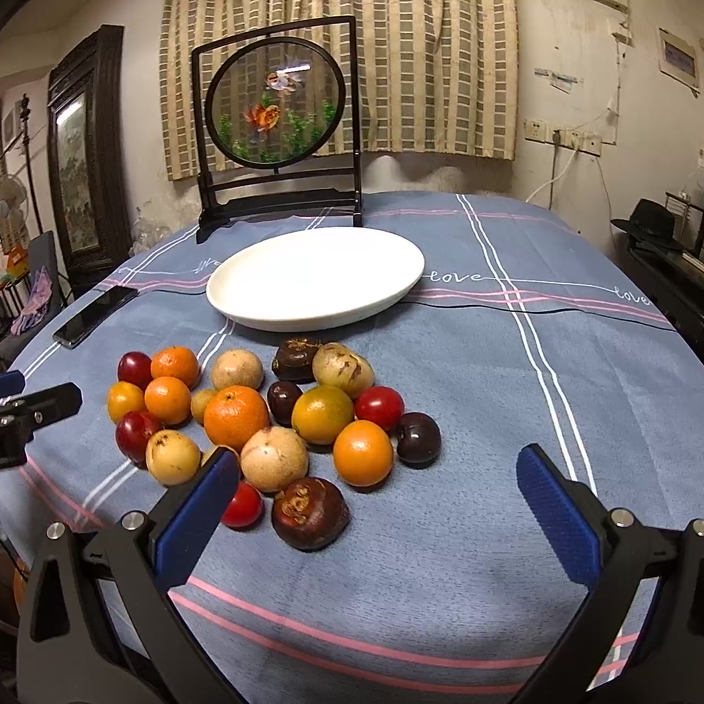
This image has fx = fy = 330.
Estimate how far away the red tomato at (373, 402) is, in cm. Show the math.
Actual size ≈ 2.9 cm
Edge pixels: (358, 396), (401, 415)
Size in the image = sqrt((401 - 358)^2 + (415 - 396)^2) = 47 px
Depth = focal length * actual size / size in the image = 330 * 2.9 / 47 = 20.4 cm
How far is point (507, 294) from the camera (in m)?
0.354
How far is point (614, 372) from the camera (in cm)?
24.8
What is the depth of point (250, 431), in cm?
19.3
